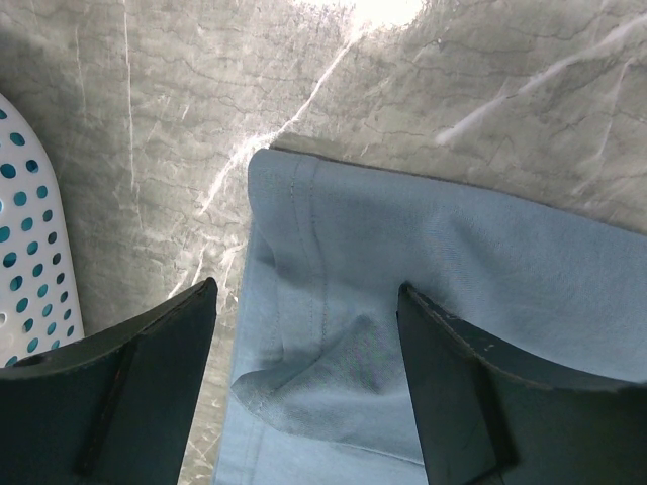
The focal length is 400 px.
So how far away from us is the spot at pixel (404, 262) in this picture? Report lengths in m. 0.151 m.
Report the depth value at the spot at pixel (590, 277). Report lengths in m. Approximately 0.135 m.
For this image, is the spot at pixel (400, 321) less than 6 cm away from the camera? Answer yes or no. no
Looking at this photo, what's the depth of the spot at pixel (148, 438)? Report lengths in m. The depth is 0.093 m.
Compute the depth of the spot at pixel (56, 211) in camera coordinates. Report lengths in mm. 177 mm from the camera.
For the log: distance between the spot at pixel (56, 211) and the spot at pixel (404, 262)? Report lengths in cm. It's about 15.5 cm.
